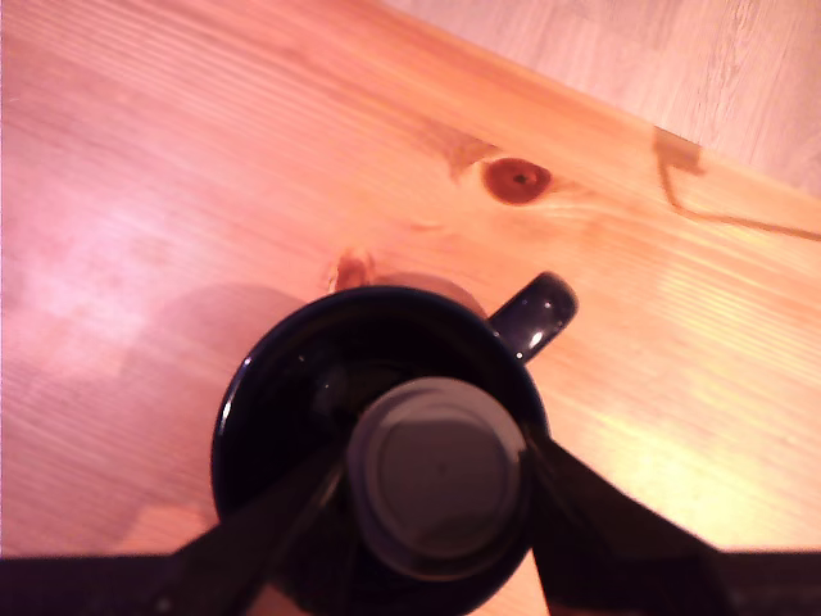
Is the coffee capsule narrow enough to be grasped by fingers that can open only to 0.05 meters? Yep.
On screen, relative to the cup, is the coffee capsule up or down? Down.
Look at the coffee capsule: is the cup to its left or its right in the photo? Left.
